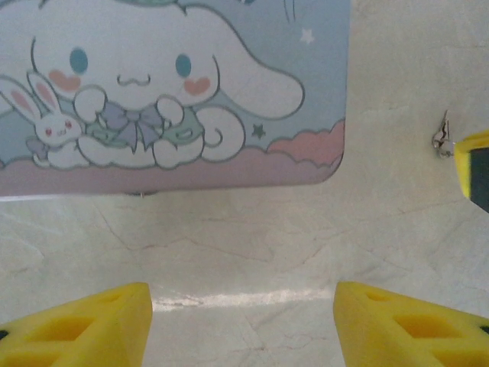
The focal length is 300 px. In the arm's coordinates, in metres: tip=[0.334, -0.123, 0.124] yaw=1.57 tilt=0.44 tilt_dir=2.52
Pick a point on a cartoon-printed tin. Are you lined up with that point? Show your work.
Cartoon-printed tin: at (192, 92)
Where the gripper would land: (198, 223)
Error right in the picture: about -0.011 m
Error up in the picture: about 0.067 m
Picture right, in the arm's axes = (cos(yaw), sin(yaw)) = (cos(1.57), sin(1.57)) = (0.001, 1.000)
Picture up, in the arm's axes = (-sin(yaw), cos(yaw)) = (-1.000, 0.001)
Move = error right * picture right + error up * picture up = -0.011 * (0.001, 1.000) + 0.067 * (-1.000, 0.001) = (-0.067, -0.011) m
Goal = tip + move = (0.334, -0.123) + (-0.067, -0.011) = (0.267, -0.134) m
Distance to move = sqrt((-0.067)^2 + (-0.011)^2) = 0.068 m
Lined up (within 0.02 m)? 0.068 >= 0.02, so no
